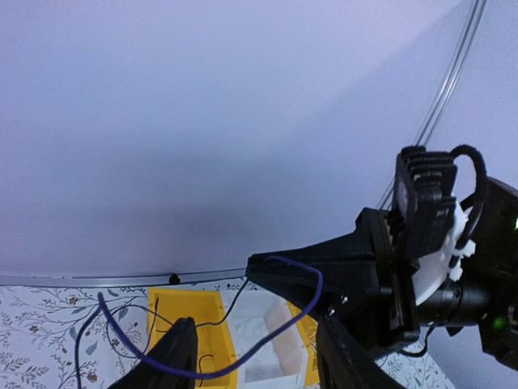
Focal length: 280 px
[request] Sideways adjustment for the yellow bin near (202, 305)? In inches, please.
[reply] Left: 3.6 inches.
[request] How far apart are the fingertips and the white bin near (279, 365)? In inches, please.
[reply] Approximately 16.7 inches.
[request] From where this photo was taken, how far away is the yellow bin near (202, 305)? In inches, please.
[reply] Approximately 17.2 inches.
